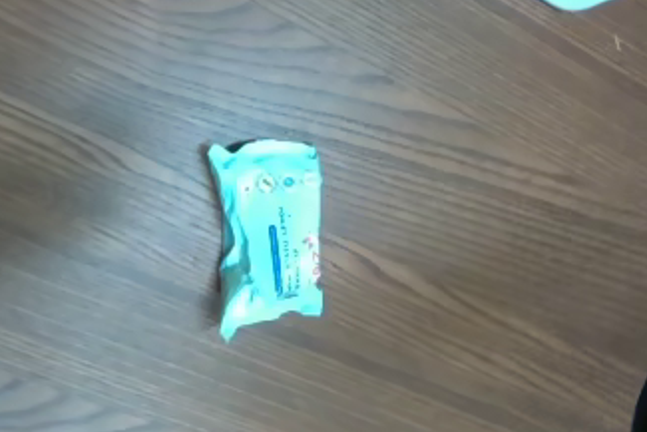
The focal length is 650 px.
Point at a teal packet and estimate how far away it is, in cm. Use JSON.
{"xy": [267, 176], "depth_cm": 42.3}
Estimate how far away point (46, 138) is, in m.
0.404
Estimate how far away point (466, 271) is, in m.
0.492
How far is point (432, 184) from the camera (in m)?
0.480
